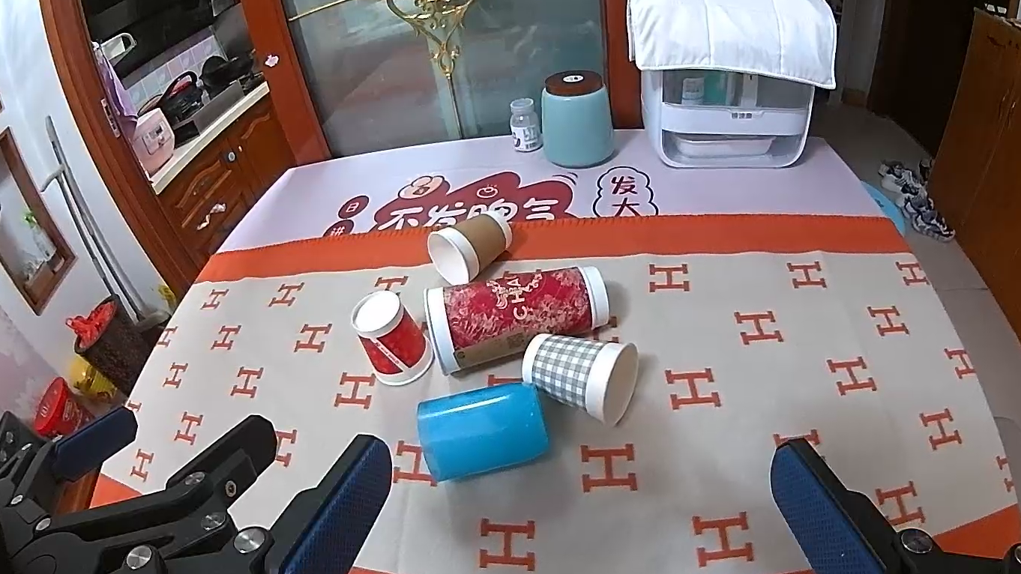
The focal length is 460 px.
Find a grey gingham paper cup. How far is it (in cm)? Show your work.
Position in the image: (587, 375)
Opposite edges: (575, 407), (583, 339)
Span in pixels = sqrt((583 - 575)^2 + (407 - 339)^2) = 68 px
Real span: about 6.0 cm
Distance = focal length * real span / span in pixels = 460 * 6.0 / 68 = 40.6 cm
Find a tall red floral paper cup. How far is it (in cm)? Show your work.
Position in the image: (478, 324)
Opposite edges: (431, 333), (606, 292)
Span in pixels = sqrt((606 - 431)^2 + (333 - 292)^2) = 180 px
Real span: about 17.4 cm
Distance = focal length * real span / span in pixels = 460 * 17.4 / 180 = 44.5 cm
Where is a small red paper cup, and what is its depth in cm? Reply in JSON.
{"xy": [391, 337], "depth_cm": 42.2}
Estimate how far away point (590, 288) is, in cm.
45.0
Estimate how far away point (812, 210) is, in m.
0.618
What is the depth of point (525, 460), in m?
0.375
